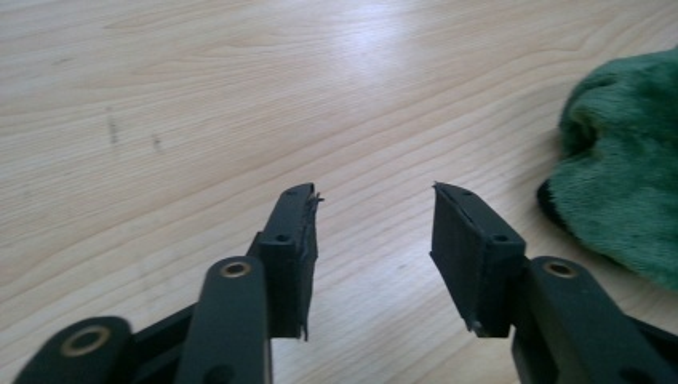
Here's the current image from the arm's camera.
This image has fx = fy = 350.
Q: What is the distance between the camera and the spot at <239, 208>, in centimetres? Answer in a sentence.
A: In this image, the depth of the spot at <239, 208> is roughly 16.8 cm.
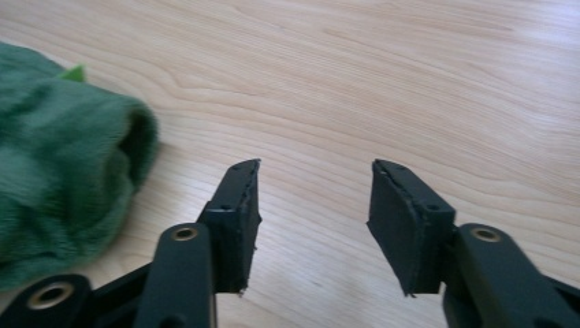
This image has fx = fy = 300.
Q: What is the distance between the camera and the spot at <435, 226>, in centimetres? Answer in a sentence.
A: In this image, the depth of the spot at <435, 226> is roughly 7.0 cm.
